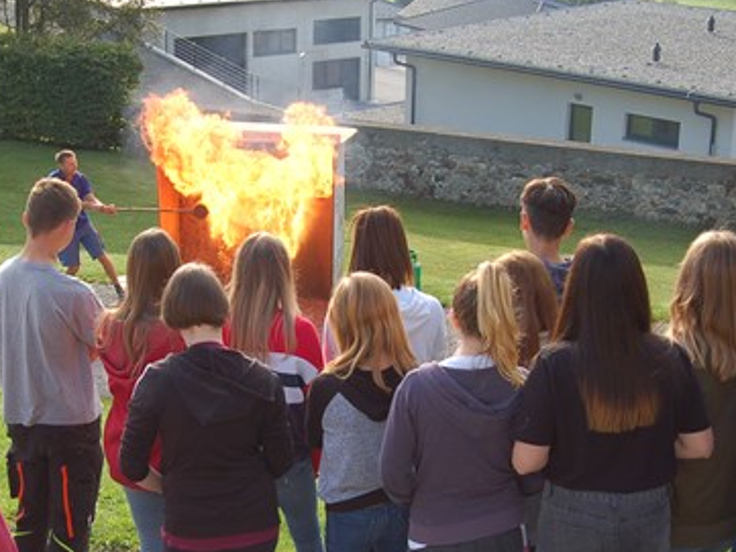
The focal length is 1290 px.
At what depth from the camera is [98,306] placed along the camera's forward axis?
565cm

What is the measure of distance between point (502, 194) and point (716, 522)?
59.0 ft

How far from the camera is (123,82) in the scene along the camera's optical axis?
2541cm

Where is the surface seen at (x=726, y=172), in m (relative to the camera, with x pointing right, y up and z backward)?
(5.63, 1.63, -20.53)

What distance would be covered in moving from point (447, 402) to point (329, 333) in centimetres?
126

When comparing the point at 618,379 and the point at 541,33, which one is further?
the point at 541,33

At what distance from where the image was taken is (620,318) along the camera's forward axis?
4307 millimetres

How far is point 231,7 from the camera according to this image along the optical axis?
147 ft

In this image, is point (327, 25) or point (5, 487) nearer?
point (5, 487)

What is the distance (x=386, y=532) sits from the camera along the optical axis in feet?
16.6

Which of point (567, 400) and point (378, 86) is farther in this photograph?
point (378, 86)

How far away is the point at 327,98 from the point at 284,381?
1913 inches

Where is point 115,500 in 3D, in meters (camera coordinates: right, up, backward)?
(-1.51, -1.34, -7.62)

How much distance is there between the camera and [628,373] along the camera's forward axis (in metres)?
4.30

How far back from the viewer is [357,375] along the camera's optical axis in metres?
4.88

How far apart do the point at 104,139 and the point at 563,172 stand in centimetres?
926

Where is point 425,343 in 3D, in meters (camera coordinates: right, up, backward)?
(0.24, -0.29, -5.53)

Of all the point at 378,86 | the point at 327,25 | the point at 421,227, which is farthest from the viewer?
the point at 378,86

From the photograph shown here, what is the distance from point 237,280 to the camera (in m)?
5.22

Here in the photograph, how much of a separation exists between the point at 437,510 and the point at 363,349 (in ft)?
2.21

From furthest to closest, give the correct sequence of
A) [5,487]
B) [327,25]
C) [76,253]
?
1. [327,25]
2. [76,253]
3. [5,487]

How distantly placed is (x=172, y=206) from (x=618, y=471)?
603 centimetres

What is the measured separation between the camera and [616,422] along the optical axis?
4291 mm
